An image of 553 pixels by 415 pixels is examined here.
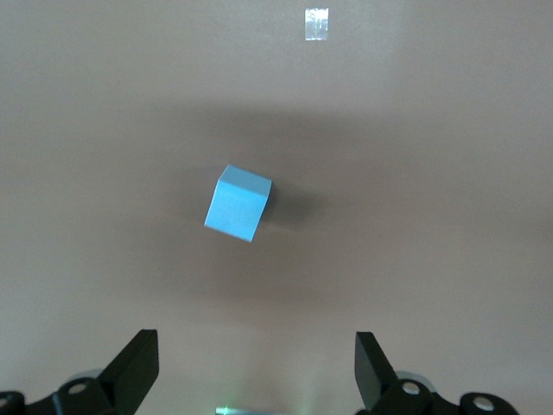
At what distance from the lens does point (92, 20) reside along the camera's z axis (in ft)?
1.173

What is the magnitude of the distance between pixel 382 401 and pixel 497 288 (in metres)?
0.486

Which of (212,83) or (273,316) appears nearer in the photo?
(212,83)

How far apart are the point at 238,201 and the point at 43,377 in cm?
55.0

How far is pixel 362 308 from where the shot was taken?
512 mm

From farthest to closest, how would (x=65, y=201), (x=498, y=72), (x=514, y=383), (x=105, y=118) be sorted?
(x=514, y=383), (x=65, y=201), (x=105, y=118), (x=498, y=72)

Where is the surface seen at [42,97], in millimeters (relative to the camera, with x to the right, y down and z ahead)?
(-281, -135, 395)

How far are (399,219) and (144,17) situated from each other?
38.4cm

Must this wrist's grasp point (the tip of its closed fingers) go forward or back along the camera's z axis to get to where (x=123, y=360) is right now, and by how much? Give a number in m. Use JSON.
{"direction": "back", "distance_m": 0.043}

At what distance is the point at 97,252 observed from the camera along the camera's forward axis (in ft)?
1.599

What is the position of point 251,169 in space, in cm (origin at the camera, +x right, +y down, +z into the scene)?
(-3.6, -5.3, 42.4)

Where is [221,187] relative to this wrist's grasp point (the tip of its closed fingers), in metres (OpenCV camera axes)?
(-0.055, -0.089, 0.214)

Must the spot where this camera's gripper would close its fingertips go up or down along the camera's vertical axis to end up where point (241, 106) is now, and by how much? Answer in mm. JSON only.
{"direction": "up", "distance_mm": 184}

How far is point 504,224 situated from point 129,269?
532 millimetres

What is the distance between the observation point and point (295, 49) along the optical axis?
36.2 centimetres

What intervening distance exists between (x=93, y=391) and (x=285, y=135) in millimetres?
341

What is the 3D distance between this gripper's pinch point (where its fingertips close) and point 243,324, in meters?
0.394

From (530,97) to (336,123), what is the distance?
21.7cm

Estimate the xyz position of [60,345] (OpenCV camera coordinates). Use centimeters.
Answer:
(-37.8, 23.2, 57.5)

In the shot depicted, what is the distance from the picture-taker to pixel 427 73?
1.204 ft

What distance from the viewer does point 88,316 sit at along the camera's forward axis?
21.42 inches

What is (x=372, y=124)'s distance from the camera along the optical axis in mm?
393

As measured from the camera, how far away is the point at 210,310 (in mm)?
527

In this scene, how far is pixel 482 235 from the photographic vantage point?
1.477ft

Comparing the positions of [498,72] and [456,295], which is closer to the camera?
[498,72]

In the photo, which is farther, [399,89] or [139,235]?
[139,235]

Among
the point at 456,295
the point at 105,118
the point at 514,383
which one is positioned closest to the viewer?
the point at 105,118
